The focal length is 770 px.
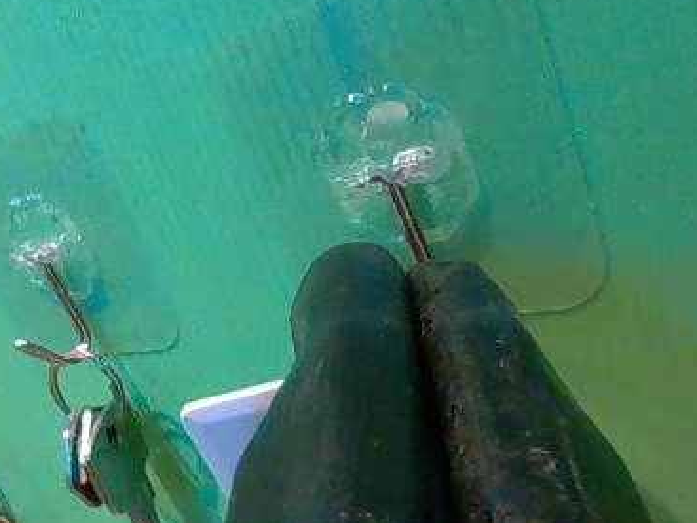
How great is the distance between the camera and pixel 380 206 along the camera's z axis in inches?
4.89

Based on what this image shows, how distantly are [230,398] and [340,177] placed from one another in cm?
4.0

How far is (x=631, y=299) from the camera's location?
0.11 metres

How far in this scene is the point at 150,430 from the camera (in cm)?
19.1

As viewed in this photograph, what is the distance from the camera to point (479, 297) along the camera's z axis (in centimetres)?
9.1

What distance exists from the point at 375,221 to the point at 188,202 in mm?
40

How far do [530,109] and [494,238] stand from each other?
0.071ft

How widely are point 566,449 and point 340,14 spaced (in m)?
0.07

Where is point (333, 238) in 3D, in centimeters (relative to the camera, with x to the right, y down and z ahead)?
(-0.3, -0.4, 13.3)

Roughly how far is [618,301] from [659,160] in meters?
0.02

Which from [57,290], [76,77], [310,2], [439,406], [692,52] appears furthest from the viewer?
[57,290]

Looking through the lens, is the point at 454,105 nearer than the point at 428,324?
No

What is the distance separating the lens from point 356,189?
0.12 metres

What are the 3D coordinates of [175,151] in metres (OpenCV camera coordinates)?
(-0.032, -0.021, 0.141)

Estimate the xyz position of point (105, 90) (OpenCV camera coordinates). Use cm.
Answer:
(-4.6, -3.2, 14.2)

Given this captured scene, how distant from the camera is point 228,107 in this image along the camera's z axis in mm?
130

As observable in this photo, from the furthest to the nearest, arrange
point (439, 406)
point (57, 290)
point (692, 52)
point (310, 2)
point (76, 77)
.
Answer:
1. point (57, 290)
2. point (76, 77)
3. point (310, 2)
4. point (692, 52)
5. point (439, 406)

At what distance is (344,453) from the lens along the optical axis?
0.06 metres

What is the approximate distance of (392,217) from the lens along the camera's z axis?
124 millimetres

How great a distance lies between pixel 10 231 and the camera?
0.582 feet

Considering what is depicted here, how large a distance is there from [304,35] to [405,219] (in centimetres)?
3.3

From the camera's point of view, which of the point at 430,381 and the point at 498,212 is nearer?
the point at 430,381

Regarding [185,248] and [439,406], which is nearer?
[439,406]
